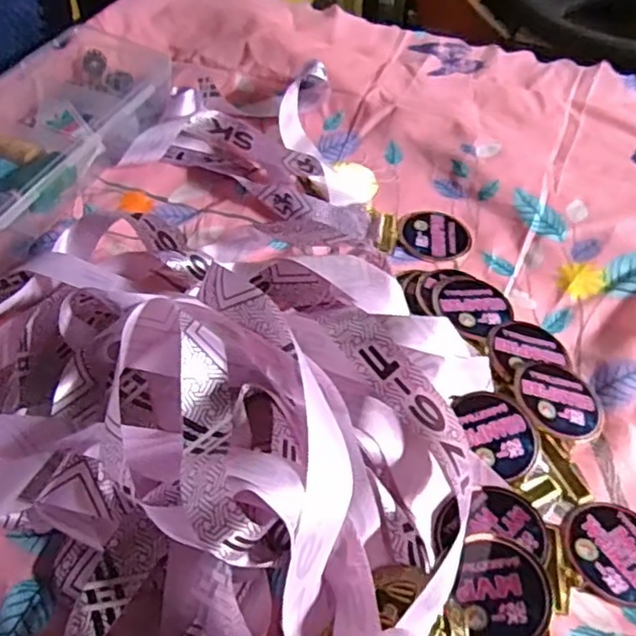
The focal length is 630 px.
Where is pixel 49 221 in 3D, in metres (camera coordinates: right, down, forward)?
(-0.199, -0.072, 0.439)

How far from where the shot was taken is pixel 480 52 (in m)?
0.621

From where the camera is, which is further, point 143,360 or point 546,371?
point 546,371

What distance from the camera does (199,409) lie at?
0.308 metres

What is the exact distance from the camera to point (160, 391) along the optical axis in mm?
359

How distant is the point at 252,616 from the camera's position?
0.942 ft

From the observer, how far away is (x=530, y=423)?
1.190ft

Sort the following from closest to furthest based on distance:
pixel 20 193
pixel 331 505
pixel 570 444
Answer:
pixel 331 505, pixel 570 444, pixel 20 193

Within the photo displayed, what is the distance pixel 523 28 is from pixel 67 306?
3.966 feet

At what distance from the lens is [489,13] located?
1.252m

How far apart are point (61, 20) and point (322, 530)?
48.3 centimetres

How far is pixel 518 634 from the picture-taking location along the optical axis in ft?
0.942

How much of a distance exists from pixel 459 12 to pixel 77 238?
1.078 metres

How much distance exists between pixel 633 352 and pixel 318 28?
0.425 meters

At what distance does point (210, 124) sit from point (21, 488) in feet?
1.071

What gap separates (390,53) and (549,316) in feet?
1.064

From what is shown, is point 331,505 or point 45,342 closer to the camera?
point 331,505

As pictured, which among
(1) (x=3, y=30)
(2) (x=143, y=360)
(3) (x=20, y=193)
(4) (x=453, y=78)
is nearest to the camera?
(2) (x=143, y=360)

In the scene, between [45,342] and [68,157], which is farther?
[68,157]

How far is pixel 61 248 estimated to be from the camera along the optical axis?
1.297ft

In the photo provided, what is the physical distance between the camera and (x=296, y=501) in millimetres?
275

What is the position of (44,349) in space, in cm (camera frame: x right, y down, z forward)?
(-17.0, 1.9, 36.9)

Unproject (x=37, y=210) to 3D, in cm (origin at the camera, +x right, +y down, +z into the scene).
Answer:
(-20.1, -7.7, 42.5)
